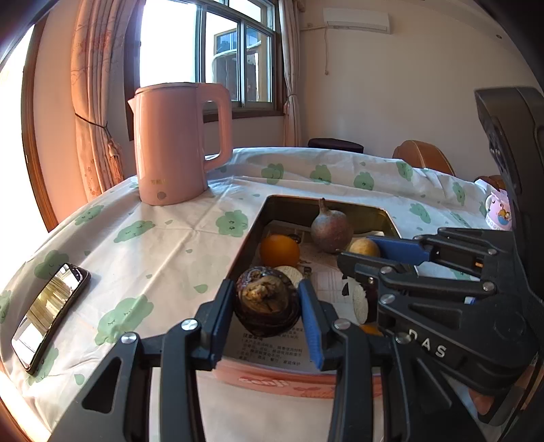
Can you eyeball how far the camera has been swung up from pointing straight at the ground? about 59°
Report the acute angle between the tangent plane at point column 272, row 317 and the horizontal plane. about 55°
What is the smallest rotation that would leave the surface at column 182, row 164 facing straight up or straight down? about 84°
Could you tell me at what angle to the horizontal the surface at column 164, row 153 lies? about 84°
